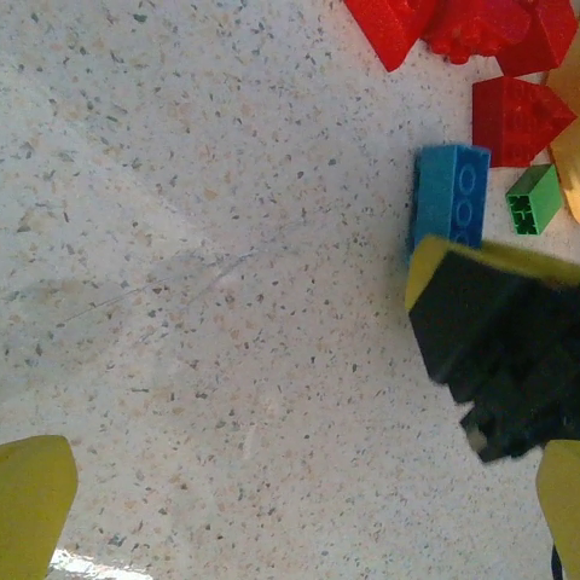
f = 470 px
Input: Which way do we move the blue brick at (452, 172) to line it up with the gripper, right or left in the photo?
Output: left
Input: Is the gripper to the left or right of the small green brick at (533, 199) in the image?
Output: left
Input: down or up in the image to keep the gripper away from the blue brick at (452, 172)?
Output: down
